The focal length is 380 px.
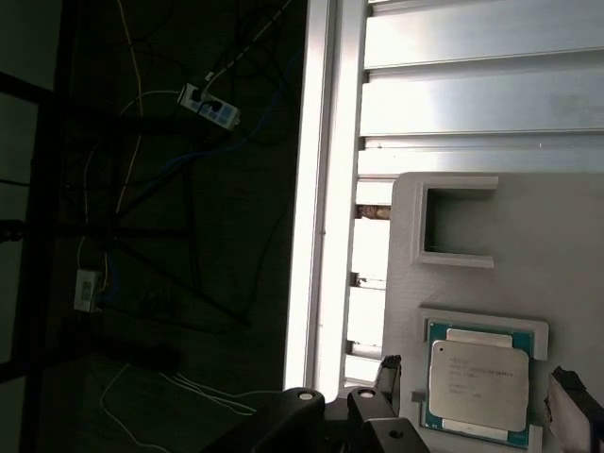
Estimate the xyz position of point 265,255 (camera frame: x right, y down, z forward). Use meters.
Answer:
(-0.095, 0.059, 1.033)

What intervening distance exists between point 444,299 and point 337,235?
62mm

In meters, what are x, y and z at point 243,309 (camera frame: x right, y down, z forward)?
(-0.161, 0.212, 1.052)

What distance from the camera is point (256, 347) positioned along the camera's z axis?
3.389ft

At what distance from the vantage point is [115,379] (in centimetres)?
120.9

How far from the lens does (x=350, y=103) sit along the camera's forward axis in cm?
20.0

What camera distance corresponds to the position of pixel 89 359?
1.25 metres

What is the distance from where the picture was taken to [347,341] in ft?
0.65

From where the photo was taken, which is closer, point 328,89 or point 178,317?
point 328,89

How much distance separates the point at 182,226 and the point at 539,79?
1.07 meters

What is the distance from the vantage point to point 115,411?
120.6cm

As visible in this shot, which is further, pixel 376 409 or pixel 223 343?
pixel 223 343

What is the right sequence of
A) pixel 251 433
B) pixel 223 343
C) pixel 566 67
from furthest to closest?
pixel 223 343 > pixel 566 67 > pixel 251 433

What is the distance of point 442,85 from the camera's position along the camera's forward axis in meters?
0.18

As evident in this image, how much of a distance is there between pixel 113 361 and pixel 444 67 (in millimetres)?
1332

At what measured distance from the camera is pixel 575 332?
160 mm

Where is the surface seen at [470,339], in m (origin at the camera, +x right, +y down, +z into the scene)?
(0.075, 0.047, 0.164)

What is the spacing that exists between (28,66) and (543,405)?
4.803 ft

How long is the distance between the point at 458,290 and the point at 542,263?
0.04 m

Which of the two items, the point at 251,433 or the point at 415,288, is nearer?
the point at 251,433

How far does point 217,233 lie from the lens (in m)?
1.09

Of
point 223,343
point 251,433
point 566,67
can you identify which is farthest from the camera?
point 223,343

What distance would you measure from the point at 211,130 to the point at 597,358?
1090 mm
